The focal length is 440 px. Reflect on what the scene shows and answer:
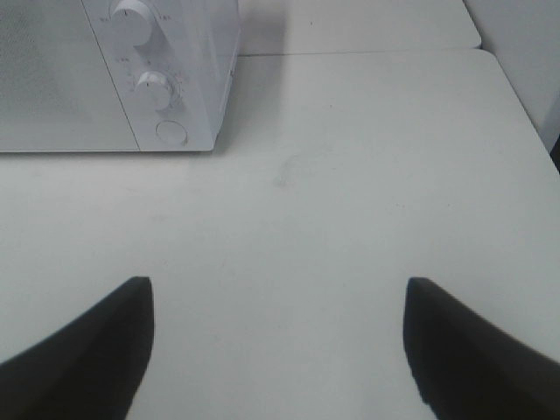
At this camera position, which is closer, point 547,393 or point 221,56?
point 547,393

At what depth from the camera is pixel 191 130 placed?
0.512 metres

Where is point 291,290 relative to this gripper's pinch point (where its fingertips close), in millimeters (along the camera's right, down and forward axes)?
(11, 61, 299)

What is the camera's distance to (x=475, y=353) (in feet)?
0.279

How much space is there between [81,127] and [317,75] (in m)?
0.337

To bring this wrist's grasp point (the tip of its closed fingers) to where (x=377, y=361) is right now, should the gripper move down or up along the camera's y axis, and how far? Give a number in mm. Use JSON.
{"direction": "down", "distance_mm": 110}

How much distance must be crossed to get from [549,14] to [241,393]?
0.550 meters

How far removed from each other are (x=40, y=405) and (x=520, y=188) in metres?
0.522

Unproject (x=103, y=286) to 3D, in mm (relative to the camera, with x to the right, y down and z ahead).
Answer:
(-175, 92, 435)

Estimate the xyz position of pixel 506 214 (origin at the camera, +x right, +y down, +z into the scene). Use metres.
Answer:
(0.238, 0.023, 0.465)

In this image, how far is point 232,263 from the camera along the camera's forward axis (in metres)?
0.443

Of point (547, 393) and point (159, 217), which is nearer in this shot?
point (547, 393)

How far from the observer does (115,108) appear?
49.6 centimetres

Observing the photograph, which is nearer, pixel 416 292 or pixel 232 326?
pixel 416 292

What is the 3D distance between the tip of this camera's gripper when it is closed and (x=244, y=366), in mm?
280

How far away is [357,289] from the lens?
1.362 ft

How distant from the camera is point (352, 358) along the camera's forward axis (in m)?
0.372

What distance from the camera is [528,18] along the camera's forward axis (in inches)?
22.91

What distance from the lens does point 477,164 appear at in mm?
518

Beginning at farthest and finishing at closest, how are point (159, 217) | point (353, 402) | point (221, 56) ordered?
point (221, 56), point (159, 217), point (353, 402)

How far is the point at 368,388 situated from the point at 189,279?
194 mm

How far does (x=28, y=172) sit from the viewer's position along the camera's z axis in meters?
0.553

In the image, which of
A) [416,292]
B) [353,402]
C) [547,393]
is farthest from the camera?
[353,402]

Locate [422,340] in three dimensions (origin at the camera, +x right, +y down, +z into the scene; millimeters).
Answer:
(35, 36, 109)

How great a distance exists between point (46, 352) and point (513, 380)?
0.080m

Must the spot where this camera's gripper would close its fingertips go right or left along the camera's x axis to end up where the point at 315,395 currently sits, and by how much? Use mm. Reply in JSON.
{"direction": "right", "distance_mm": 28}

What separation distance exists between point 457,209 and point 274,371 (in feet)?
0.847
